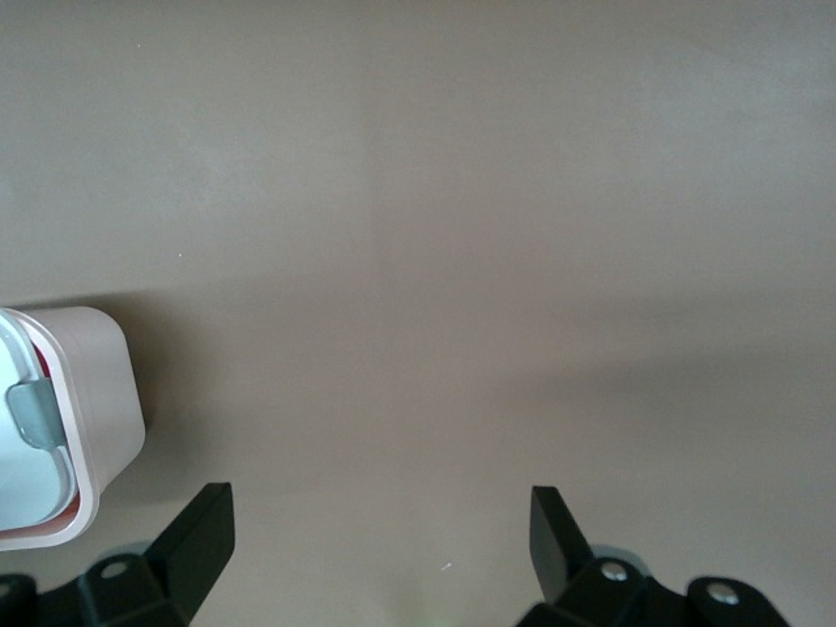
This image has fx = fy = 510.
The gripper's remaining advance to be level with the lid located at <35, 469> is 275 millimetres.
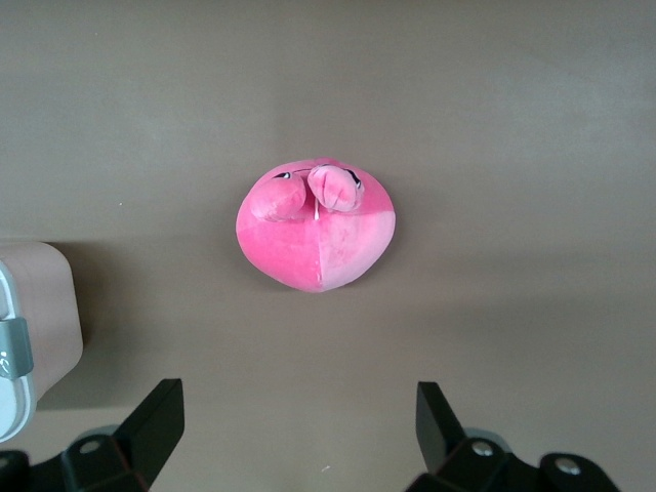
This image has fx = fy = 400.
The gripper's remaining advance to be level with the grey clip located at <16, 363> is 248 millimetres.
